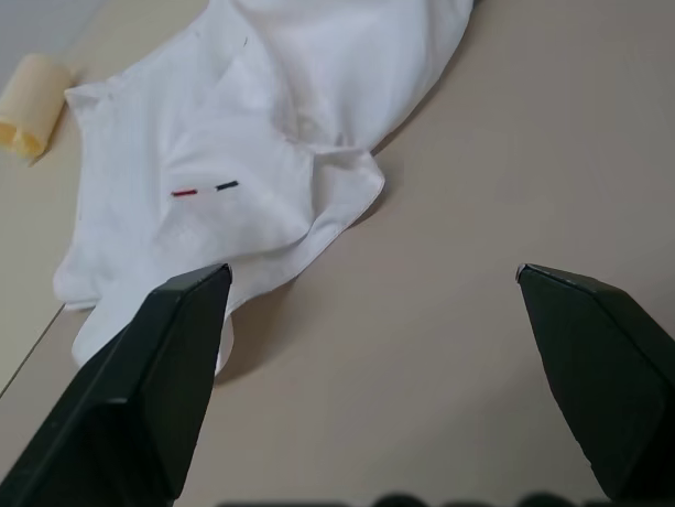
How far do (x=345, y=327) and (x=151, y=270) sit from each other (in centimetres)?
10.1

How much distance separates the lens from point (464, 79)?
221mm

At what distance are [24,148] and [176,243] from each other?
0.370 m

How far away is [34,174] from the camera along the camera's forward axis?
0.455 meters

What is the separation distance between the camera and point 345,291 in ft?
0.668

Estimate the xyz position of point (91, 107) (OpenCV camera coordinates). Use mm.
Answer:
(-239, -142, 417)

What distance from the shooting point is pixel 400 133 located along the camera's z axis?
0.753 ft

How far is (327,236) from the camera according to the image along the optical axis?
22.0cm

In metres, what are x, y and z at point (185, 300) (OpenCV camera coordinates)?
(-0.026, 0.008, 0.075)

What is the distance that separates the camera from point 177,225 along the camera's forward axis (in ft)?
0.708

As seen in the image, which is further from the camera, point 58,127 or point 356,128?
point 58,127

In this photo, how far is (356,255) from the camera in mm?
209

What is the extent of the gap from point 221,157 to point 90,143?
223mm

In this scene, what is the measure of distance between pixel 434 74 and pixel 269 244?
0.125 metres

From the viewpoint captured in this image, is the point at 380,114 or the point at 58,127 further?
the point at 58,127

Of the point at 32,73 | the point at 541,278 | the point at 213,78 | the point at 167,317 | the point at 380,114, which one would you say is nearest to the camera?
the point at 167,317

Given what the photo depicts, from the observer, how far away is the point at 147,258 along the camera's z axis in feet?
0.712

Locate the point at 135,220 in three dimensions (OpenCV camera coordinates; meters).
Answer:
(-0.139, -0.022, 0.297)

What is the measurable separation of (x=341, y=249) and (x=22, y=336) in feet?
0.926

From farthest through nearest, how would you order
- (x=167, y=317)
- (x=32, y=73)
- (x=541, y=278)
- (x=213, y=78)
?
1. (x=32, y=73)
2. (x=213, y=78)
3. (x=541, y=278)
4. (x=167, y=317)

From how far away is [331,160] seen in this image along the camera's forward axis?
0.224 meters

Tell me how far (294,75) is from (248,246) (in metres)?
0.121

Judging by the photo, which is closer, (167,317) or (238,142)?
(167,317)
